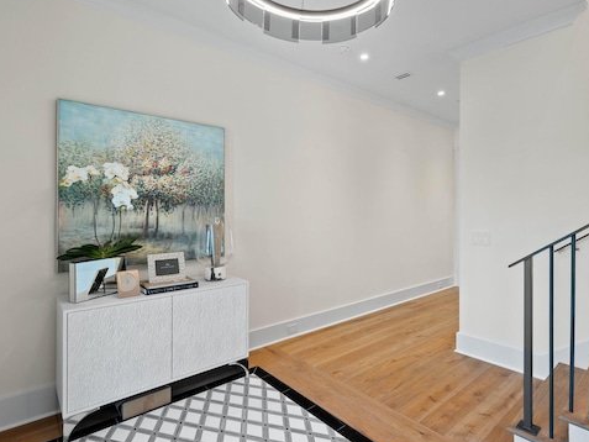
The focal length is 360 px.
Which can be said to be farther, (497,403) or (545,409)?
(497,403)

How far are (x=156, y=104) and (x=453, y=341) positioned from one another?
3.35 m

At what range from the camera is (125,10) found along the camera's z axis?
2582 mm

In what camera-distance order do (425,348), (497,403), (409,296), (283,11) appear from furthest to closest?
(409,296), (425,348), (497,403), (283,11)

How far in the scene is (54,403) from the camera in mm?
2453

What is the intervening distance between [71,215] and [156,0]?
1.58 meters

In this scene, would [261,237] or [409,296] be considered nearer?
[261,237]

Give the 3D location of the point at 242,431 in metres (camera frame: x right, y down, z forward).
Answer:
(-0.29, 1.22, 2.18)

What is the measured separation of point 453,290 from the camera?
5.35 metres

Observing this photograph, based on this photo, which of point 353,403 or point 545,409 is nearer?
point 545,409

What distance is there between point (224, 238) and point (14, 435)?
1.64m

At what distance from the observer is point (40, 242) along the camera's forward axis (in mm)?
2366

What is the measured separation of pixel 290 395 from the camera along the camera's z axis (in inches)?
100

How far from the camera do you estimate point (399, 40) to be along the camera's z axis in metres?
2.88

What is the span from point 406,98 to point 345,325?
2842mm

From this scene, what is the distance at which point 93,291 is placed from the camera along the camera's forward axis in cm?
238

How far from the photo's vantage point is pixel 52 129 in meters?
2.39

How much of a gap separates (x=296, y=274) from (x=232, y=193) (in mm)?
1083

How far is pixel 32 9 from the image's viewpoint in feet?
7.56

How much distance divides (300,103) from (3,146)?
2341mm

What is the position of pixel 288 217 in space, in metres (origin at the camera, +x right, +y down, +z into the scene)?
(-0.04, -0.04, 3.56)

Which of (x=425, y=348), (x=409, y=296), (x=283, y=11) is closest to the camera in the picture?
(x=283, y=11)

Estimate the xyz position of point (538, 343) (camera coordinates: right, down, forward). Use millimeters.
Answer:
(1897, 951, 2622)
